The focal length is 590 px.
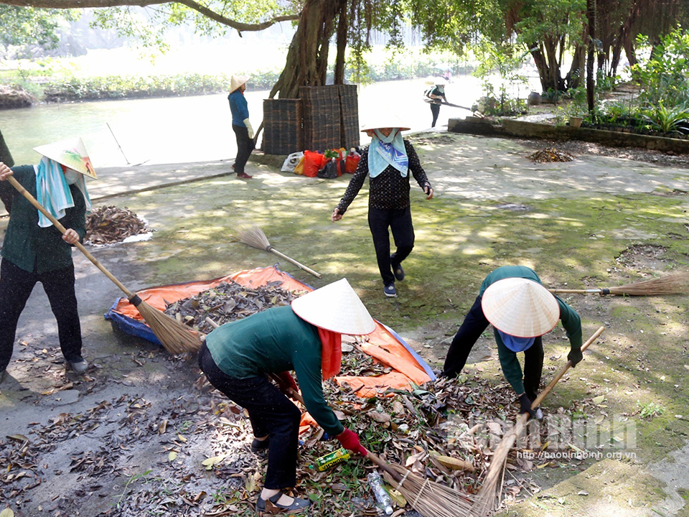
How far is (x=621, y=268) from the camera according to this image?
5.96m

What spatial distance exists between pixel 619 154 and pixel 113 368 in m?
11.0

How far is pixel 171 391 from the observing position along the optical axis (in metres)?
3.99

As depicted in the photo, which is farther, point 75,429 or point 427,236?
point 427,236

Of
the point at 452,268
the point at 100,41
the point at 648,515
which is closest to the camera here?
the point at 648,515

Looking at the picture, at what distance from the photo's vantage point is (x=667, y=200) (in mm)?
8438

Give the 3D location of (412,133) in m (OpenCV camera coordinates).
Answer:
(1.70, -3.13, 14.85)

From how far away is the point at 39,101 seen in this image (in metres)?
28.6

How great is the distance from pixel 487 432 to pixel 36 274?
10.0ft

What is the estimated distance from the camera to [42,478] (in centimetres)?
315

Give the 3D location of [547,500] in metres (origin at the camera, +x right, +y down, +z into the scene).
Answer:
(1.01, 1.20, 2.95)

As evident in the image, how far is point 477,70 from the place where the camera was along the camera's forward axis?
16536 mm

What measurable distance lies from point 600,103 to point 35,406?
1477 cm

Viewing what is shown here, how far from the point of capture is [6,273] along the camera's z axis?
154 inches

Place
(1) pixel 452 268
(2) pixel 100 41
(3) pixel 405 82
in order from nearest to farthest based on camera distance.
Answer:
1. (1) pixel 452 268
2. (3) pixel 405 82
3. (2) pixel 100 41

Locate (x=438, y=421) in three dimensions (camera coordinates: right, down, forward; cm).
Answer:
(55, 95, 347)

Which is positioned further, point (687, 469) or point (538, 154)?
point (538, 154)

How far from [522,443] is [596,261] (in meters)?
3.35

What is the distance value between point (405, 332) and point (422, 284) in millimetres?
955

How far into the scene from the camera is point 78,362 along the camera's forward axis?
4190 mm

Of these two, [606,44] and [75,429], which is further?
[606,44]

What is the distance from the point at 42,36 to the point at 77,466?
27.1m

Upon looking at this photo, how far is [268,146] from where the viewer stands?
464 inches
